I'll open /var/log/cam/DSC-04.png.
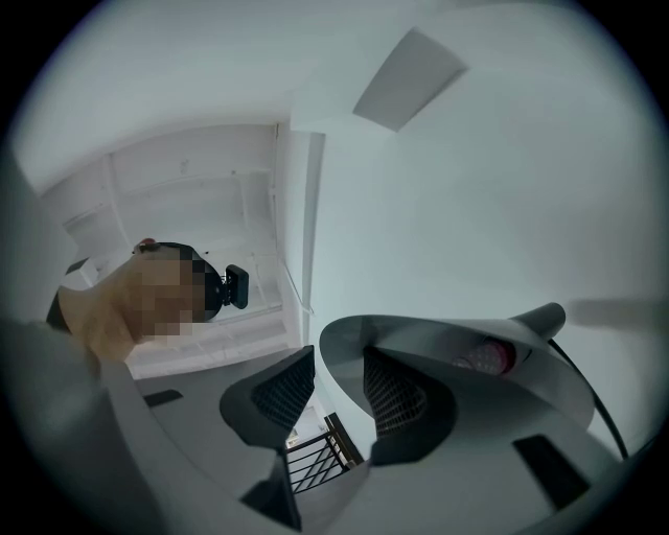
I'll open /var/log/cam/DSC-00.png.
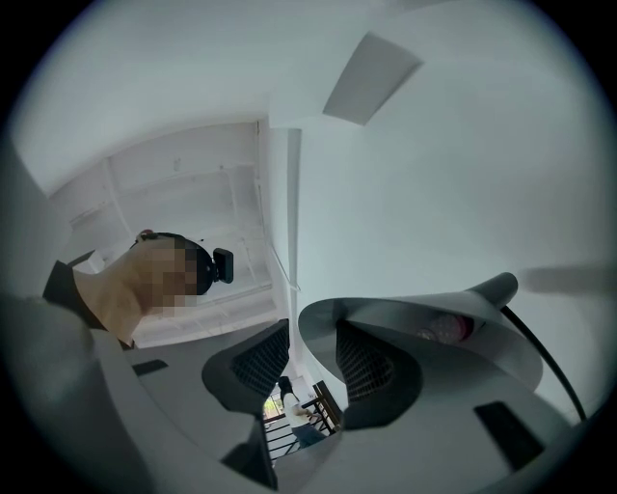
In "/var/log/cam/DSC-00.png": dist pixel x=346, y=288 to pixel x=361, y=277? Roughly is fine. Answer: 0.13 m
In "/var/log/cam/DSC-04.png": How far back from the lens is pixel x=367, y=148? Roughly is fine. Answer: 0.41 m
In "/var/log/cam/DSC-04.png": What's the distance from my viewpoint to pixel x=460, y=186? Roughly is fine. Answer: 0.23 m
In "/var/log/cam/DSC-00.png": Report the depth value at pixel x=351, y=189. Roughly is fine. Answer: 0.45 m
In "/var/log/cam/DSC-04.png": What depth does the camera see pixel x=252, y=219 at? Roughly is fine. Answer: 1.59 m
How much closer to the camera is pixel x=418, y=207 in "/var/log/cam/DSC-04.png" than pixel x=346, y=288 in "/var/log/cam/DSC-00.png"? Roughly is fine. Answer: 0.28 m
